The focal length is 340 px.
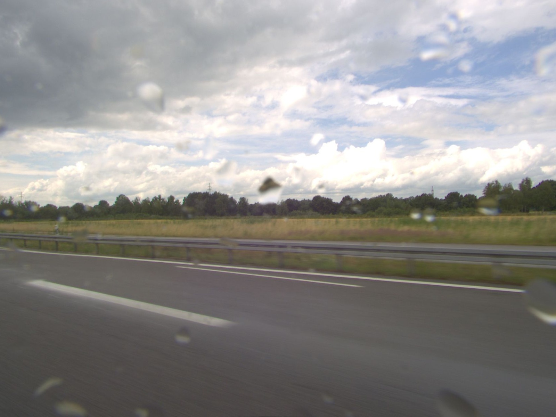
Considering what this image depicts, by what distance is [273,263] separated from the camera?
11603 millimetres

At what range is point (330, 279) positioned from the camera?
870 cm

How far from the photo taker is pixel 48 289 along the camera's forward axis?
7159 mm

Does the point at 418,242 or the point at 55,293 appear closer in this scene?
the point at 55,293

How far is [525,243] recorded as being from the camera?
16.7m

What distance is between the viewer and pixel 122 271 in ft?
32.0

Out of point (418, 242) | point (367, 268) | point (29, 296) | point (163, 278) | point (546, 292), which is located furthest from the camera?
point (418, 242)

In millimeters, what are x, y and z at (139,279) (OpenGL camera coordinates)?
(-3513, -1736, -8505)

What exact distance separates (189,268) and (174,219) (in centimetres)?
4025

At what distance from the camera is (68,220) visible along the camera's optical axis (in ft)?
222

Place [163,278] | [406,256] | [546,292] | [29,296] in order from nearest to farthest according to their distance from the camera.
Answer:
[29,296]
[546,292]
[163,278]
[406,256]

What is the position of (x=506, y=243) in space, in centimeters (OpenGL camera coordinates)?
(1114, -165, -1705)

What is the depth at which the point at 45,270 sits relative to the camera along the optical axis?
32.3ft

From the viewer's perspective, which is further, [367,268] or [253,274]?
[367,268]

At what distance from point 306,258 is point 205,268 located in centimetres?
432

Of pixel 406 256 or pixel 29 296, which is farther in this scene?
pixel 406 256

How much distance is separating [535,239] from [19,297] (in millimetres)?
20750

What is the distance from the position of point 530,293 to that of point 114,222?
60.2m

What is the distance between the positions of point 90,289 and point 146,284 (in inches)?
45.0

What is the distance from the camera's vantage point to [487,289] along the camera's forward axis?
7692 millimetres

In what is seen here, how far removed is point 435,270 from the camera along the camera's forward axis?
432 inches

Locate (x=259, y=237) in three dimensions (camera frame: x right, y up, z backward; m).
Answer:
(-1.32, -1.92, -23.77)

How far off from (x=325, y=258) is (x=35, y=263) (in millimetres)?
10382
